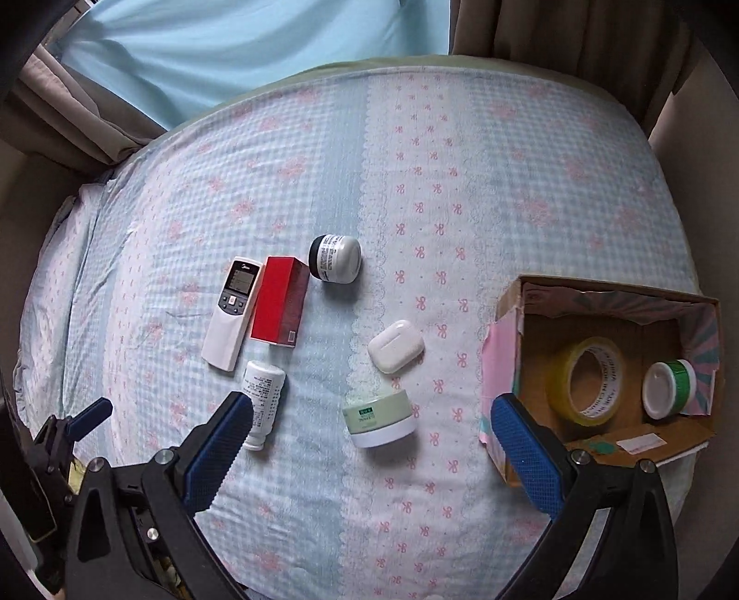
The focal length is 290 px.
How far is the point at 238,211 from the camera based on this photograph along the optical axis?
15.75 inches

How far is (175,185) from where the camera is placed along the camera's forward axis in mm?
464

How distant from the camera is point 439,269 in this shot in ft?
1.039

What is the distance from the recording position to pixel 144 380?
1.284 feet

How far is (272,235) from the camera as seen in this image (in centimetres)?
37.5

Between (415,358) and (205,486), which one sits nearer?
(205,486)

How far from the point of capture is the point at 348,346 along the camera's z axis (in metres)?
0.326

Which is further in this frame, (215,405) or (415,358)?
(215,405)

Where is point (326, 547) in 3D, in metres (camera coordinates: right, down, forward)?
(-0.055, 0.305, 0.273)

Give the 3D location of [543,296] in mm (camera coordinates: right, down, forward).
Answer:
(158, -14, 223)

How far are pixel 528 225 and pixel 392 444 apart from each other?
30.5cm

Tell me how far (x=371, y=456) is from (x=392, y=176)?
13.81 inches

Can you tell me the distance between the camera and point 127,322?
427 mm

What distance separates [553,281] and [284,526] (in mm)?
419

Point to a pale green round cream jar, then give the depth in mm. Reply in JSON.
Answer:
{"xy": [379, 417], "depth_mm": 246}

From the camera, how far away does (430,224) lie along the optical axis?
0.327 meters

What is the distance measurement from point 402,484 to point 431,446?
2.23 inches

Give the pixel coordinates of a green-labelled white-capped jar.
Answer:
[667, 389]

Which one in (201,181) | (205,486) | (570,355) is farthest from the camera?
(201,181)

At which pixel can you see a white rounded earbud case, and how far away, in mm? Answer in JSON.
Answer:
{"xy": [395, 346], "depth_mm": 303}
